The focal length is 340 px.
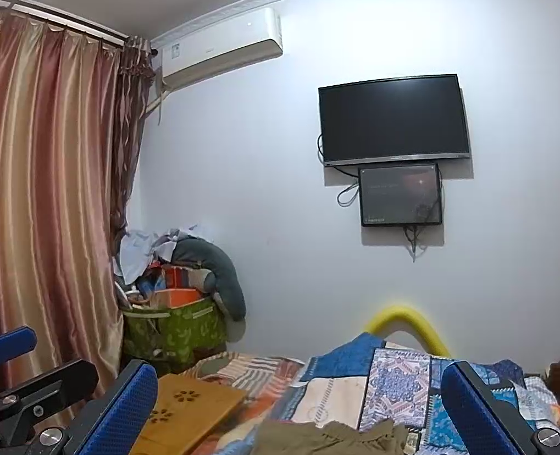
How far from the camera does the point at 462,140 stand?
1.42m

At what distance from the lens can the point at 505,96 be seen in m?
1.36

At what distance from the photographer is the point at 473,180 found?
4.764 feet

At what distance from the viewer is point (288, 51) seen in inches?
72.96

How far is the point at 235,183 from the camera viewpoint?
199.4 centimetres

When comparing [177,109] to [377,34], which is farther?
[177,109]

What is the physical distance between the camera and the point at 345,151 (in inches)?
64.94

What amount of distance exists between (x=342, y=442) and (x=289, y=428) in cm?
14.7

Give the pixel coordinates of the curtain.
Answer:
(5, 203)

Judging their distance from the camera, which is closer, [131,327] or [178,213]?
[131,327]

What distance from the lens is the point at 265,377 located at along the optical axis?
114.1 cm

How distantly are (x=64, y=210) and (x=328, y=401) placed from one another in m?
1.67

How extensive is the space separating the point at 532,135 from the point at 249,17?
5.665 feet

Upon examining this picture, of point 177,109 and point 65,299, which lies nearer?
point 65,299

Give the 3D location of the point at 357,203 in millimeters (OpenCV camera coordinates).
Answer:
(392, -126, 1700)

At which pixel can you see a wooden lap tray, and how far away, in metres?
[180,414], 0.812 metres

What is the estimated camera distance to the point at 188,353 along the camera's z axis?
162.6cm

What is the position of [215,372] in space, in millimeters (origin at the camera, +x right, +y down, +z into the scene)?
(-244, 530, 1158)

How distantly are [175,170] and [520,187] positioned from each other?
2047mm
